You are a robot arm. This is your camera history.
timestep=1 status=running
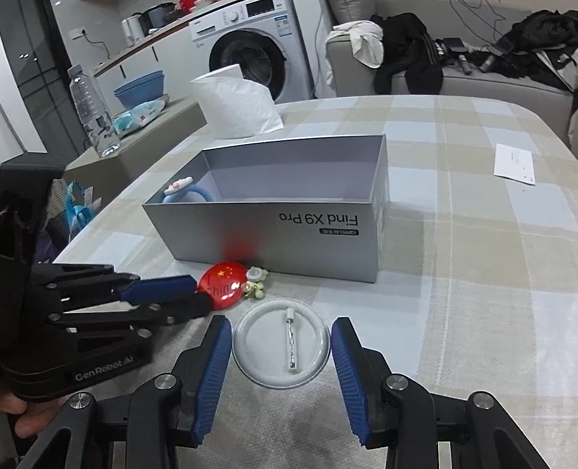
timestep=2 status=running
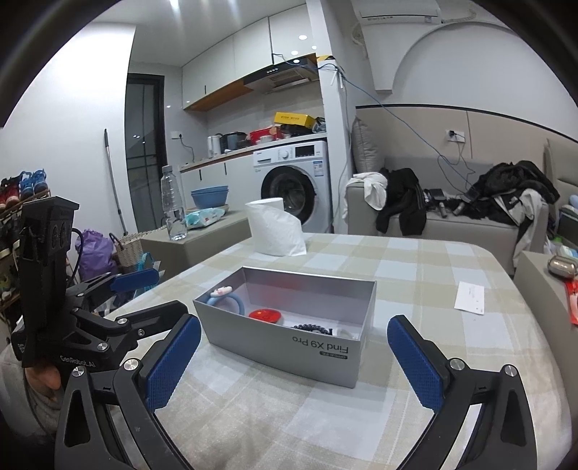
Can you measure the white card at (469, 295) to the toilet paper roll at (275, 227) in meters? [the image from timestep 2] 0.414
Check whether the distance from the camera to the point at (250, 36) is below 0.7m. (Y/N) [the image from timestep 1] N
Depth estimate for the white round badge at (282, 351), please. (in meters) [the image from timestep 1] 0.114
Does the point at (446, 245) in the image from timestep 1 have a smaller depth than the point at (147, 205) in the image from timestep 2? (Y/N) Y
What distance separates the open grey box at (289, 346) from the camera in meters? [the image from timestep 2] 0.178
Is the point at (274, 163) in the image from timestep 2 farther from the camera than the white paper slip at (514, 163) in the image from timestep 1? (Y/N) Y
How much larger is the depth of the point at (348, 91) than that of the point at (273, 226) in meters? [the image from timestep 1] 0.947
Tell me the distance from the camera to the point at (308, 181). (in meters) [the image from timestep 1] 0.266
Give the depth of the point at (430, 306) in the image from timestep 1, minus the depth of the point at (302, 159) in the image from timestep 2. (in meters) -1.276
